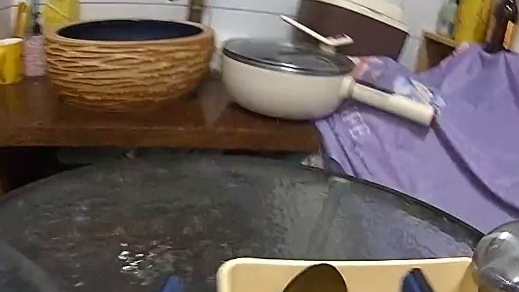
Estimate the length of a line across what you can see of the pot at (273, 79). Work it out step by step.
True size ≈ 39.3 cm
Opposite edges: (221, 70), (416, 101)
Apparent size = √((416 − 221)² + (101 − 70)²) = 197 px
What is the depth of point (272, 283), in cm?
18.2
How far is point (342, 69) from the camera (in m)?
0.789
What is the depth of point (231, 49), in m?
0.760
